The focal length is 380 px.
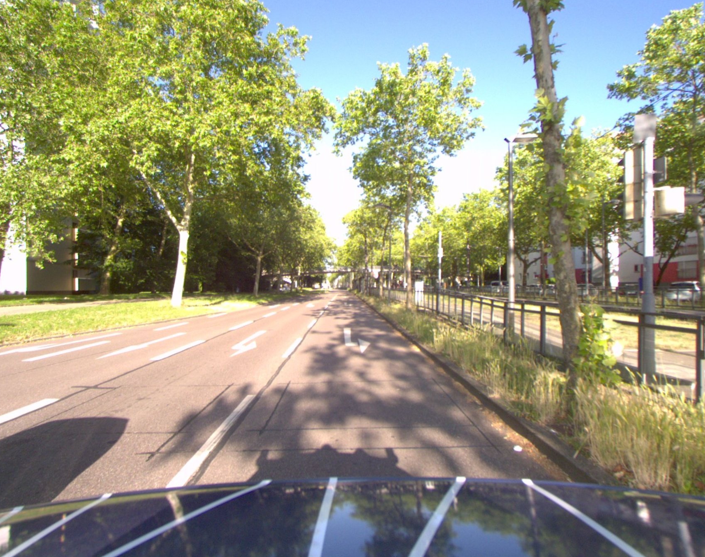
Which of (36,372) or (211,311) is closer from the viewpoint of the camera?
(36,372)

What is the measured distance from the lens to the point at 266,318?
1961cm

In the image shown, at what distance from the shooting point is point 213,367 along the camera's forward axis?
7.98 meters

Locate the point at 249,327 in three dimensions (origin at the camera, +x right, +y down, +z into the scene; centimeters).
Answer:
(-449, 207, 1572)

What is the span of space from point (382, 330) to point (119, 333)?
33.3 ft

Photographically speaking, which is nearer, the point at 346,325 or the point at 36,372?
the point at 36,372

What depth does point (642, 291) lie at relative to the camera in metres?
5.78

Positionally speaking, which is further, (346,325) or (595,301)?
(595,301)

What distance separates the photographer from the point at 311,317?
19755mm

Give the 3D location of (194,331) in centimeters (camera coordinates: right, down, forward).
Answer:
(-637, 210, 1461)

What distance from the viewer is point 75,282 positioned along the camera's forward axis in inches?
1580

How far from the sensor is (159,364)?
27.5 ft

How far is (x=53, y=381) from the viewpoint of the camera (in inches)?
272

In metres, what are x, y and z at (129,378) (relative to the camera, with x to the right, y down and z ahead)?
(-4.42, 1.97, 7.11)

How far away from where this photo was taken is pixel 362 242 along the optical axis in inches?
2162

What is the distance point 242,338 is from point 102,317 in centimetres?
835

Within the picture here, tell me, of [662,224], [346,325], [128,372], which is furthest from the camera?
[346,325]

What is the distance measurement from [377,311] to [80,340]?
44.5 ft

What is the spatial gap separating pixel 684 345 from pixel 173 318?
19163 millimetres

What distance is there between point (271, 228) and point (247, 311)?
19279 millimetres

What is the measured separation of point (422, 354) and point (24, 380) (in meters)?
8.07

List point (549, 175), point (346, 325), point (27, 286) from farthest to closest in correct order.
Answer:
point (27, 286)
point (346, 325)
point (549, 175)

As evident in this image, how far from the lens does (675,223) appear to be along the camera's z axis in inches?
223
